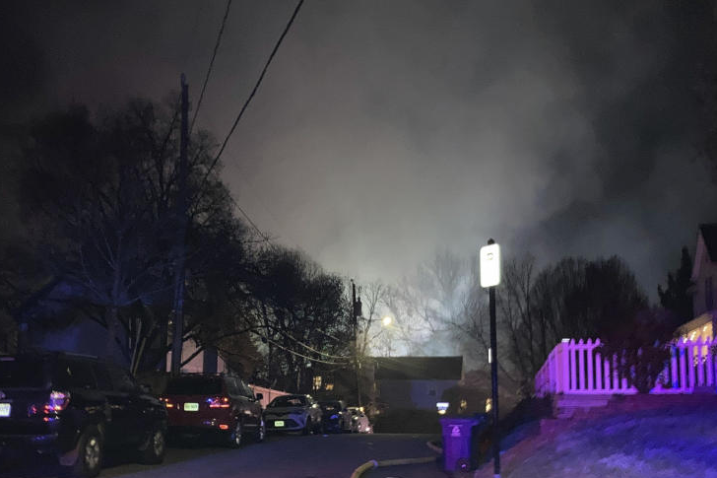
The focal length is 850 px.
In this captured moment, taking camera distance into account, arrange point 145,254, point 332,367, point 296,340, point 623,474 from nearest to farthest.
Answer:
1. point 623,474
2. point 145,254
3. point 296,340
4. point 332,367

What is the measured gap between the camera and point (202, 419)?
19417 mm

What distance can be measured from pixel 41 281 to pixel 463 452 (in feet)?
74.2

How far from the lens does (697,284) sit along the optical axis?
38.3 meters

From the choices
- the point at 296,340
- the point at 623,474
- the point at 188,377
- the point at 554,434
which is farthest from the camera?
the point at 296,340

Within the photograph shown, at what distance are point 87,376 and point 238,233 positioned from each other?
76.8 feet

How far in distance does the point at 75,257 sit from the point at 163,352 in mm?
10021

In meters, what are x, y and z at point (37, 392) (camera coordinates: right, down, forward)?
(-4.70, 2.25, 12.19)

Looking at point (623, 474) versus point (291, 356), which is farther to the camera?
point (291, 356)

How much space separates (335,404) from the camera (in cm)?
3495

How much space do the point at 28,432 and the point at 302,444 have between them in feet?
28.6

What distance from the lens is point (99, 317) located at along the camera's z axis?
36541 mm

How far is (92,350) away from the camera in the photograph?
1543 inches

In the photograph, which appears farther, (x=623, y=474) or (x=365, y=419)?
(x=365, y=419)

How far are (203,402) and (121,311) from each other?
58.2 feet

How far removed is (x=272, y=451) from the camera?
17671 millimetres

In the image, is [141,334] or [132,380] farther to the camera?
[141,334]

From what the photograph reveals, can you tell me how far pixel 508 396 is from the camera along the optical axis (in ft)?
178

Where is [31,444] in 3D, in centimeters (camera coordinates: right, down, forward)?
(-472, 297, 1198)

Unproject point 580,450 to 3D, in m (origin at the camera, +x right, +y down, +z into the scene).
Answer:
(2.69, 2.57, 10.40)

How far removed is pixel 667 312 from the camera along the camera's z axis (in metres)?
16.0

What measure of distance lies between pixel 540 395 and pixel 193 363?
2928 centimetres

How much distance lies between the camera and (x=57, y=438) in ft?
39.3
